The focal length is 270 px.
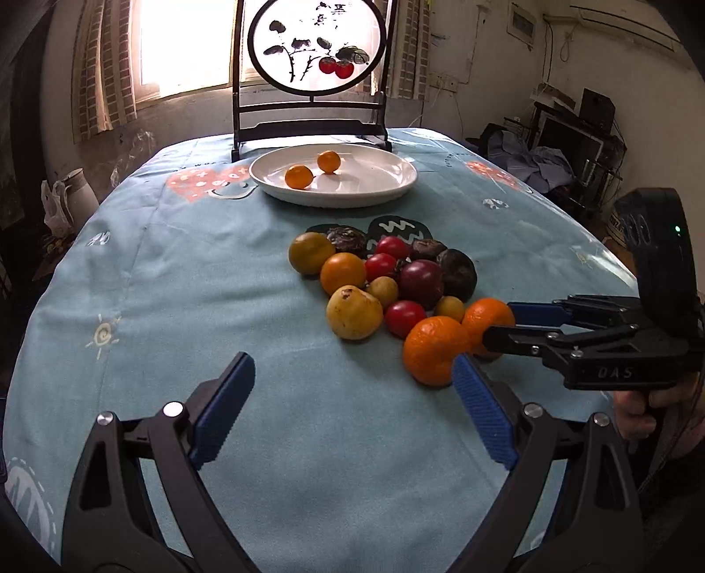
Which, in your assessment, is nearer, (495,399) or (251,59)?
(495,399)

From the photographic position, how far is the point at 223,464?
116 millimetres

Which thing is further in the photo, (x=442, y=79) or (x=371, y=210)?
(x=442, y=79)

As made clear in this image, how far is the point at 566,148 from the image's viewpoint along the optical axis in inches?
41.21

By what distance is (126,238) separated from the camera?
0.247 metres

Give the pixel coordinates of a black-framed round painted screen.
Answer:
(315,44)

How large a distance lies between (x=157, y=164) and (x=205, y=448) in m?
0.631

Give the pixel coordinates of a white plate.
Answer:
(379,183)

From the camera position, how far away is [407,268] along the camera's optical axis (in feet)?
0.714

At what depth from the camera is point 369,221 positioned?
32.0 centimetres

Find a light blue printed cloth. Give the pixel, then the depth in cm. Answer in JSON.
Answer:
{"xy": [176, 287], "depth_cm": 21.3}

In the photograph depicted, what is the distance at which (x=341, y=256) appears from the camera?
21.6 cm

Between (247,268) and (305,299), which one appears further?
(247,268)

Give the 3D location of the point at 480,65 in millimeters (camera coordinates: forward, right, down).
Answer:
(1027, 708, -1189)

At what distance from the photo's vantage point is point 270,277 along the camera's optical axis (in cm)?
23.5

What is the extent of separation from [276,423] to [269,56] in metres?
0.653

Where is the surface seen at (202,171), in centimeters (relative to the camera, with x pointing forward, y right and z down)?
(39.5, -26.2, -18.9)

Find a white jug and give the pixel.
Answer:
[77, 190]

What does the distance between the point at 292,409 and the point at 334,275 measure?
104 mm

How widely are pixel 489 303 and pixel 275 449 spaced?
0.569 ft

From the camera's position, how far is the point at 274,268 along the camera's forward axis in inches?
9.68
